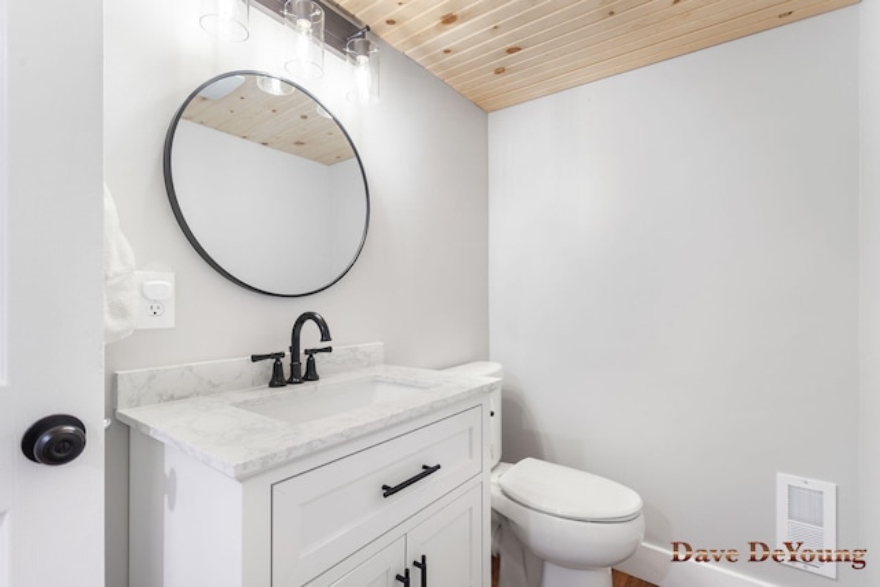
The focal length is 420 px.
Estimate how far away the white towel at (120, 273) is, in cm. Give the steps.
Edges: (107, 185), (109, 342)
Actual size ≈ 31.4 cm
Size in pixels = √((109 - 107)² + (342 - 185)²) = 157 px
Depth = focal length · actual size / size in pixels = 420 · 31.4 / 157 = 84.0 cm
